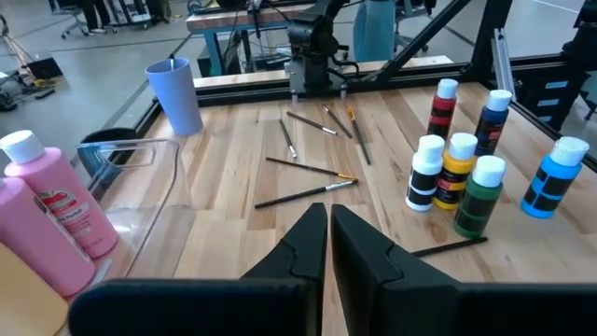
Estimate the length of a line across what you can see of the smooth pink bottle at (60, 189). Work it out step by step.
True size ≈ 16.3 cm
Opposite edges: (5, 136), (115, 242)
Size in pixels = √((115 - 5)² + (242 - 136)²) = 153 px
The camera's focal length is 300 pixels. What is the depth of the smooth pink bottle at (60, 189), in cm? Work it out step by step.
Distance from the camera = focal length · true size / size in pixels = 300 · 16.3 / 153 = 32.0 cm
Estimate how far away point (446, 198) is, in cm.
37.8
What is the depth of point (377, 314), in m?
0.060
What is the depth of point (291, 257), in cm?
6.7
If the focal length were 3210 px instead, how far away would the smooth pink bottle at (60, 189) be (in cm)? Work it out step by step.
Distance from the camera = focal length · true size / size in pixels = 3210 · 16.3 / 153 = 342.0 cm
